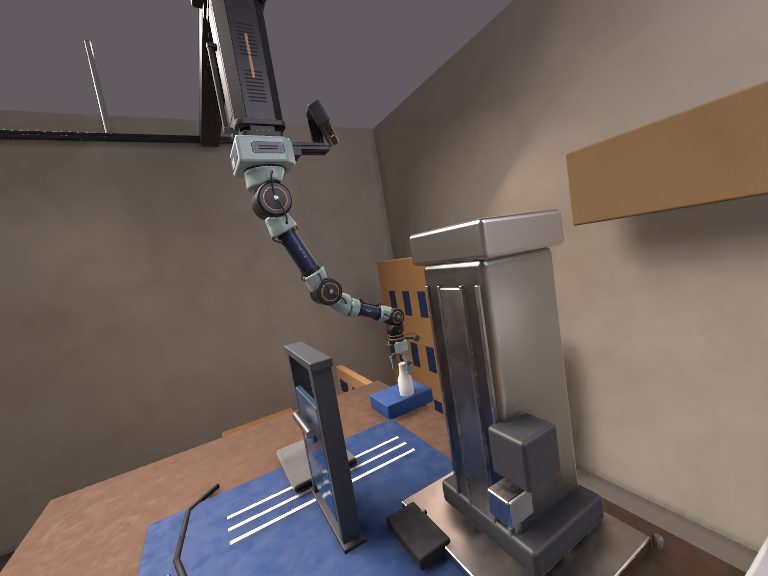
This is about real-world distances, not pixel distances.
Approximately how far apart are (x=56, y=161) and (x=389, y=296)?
2.320 m

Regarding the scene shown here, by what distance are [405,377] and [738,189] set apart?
49.54 inches

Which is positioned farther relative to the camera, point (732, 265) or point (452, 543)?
point (732, 265)

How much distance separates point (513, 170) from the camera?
1933mm

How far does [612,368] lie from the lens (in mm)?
1657

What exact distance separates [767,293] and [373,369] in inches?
101.94

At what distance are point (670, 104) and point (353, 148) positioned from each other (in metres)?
2.333

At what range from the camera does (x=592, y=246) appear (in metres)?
1.631

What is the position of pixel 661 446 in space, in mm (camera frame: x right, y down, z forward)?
(1283, 733, 1532)

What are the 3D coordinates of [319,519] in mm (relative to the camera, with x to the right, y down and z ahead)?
(-163, 586, 839)

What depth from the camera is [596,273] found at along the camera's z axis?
1639mm

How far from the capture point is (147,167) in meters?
2.308

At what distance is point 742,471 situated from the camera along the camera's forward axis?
1.302 metres

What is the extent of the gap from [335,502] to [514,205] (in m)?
1.801

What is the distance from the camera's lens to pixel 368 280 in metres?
3.142

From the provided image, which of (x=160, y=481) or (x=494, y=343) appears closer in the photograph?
(x=494, y=343)

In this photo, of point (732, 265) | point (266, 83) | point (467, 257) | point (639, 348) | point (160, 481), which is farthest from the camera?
point (639, 348)

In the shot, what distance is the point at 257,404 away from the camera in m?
2.663

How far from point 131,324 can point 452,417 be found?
7.968ft

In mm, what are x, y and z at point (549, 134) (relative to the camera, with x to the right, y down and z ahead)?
(855, -793, 1712)

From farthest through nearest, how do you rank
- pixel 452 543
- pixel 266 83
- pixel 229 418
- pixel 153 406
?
pixel 229 418
pixel 153 406
pixel 266 83
pixel 452 543

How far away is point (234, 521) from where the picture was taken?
2.890 ft

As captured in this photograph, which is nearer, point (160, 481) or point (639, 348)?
point (160, 481)
